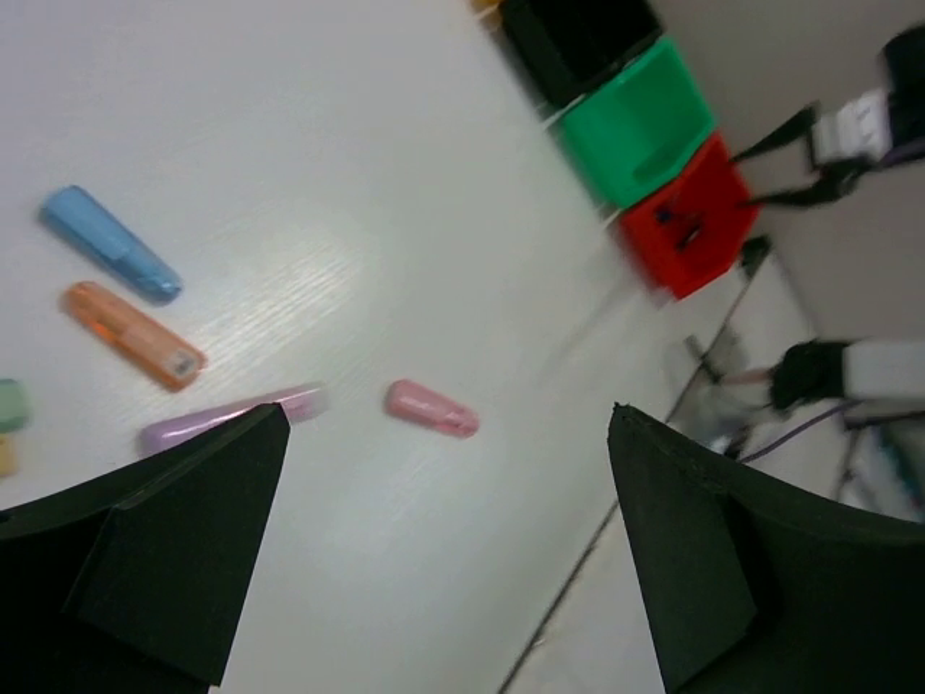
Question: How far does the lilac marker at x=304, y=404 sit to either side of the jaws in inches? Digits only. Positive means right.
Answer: -4.2

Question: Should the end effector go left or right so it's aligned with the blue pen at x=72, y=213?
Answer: left

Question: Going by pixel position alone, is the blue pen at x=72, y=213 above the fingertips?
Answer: yes

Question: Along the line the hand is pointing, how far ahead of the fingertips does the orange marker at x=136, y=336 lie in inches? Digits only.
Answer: 5.6

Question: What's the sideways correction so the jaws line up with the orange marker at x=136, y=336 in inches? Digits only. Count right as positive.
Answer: -7.5

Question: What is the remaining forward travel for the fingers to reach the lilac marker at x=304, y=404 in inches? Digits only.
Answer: 5.7

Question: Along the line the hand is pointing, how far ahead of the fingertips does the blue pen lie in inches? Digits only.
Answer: 7.5

